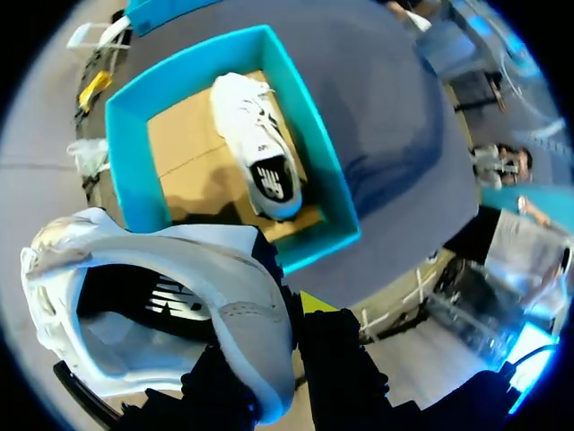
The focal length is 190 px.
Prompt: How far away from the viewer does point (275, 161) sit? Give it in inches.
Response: Approx. 11.9 inches.

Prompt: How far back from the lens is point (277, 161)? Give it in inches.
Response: Approx. 11.9 inches.

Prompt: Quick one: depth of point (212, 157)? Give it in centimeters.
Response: Approx. 33.0 centimeters.

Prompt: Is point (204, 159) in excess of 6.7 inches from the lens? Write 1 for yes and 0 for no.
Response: 1

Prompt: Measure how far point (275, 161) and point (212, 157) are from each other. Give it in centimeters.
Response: Approx. 12.9 centimeters.

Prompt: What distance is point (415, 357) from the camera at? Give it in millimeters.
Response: Approx. 911 millimeters.

